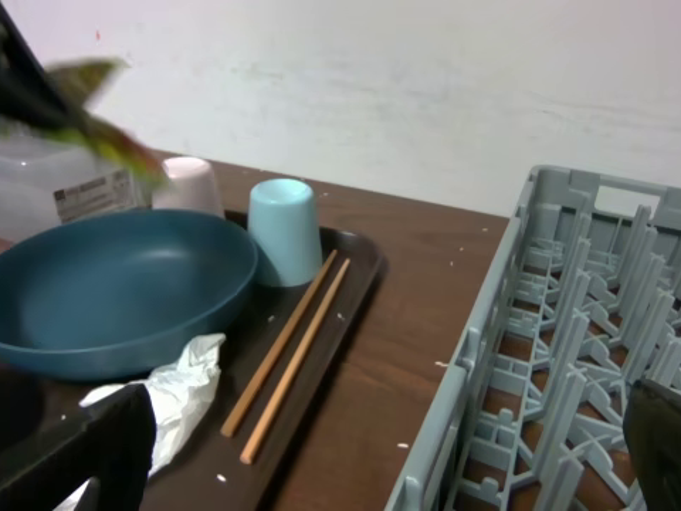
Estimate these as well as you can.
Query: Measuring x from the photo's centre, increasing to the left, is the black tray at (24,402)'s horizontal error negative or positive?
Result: Positive.
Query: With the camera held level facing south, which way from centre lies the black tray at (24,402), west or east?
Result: East.
